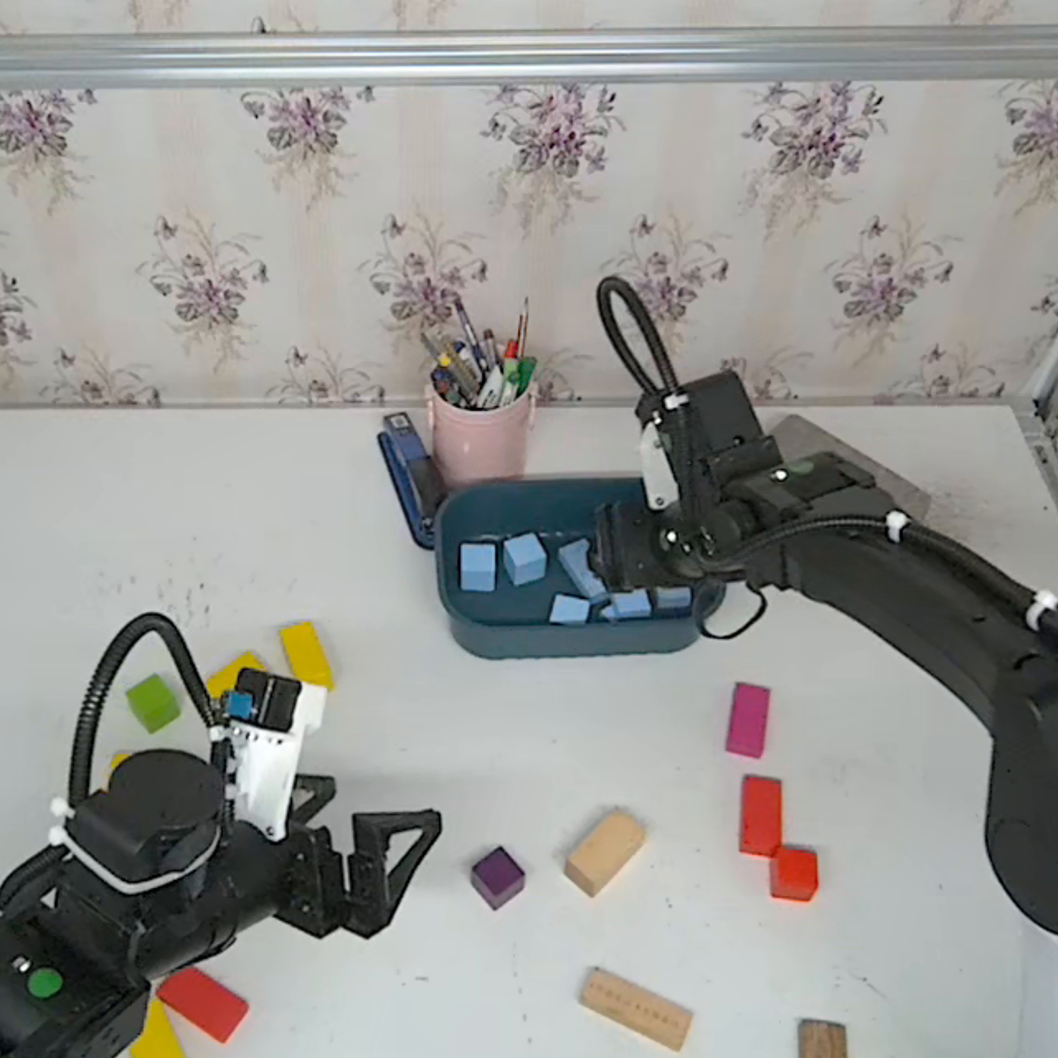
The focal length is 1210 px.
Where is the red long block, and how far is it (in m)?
(760, 794), 0.959 m
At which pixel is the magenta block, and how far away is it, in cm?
(748, 708), 100.2 cm
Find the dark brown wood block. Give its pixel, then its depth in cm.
(822, 1045), 82.6 cm
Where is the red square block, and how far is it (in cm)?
(794, 872), 90.2 cm
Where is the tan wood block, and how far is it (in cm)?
(619, 832), 91.9 cm
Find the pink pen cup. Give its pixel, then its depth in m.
(467, 446), 1.132 m
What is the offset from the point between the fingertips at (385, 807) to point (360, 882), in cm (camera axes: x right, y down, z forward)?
-0.8, 1.8, -9.9
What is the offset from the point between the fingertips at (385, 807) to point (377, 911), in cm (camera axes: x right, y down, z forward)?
0.1, 3.5, -9.7
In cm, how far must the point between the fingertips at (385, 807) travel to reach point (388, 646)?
27.5
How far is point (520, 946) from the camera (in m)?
0.88
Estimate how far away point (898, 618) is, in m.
0.62
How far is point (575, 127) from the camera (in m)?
1.05
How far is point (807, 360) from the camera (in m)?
1.24
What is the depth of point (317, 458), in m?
1.20
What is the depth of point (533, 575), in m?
1.08
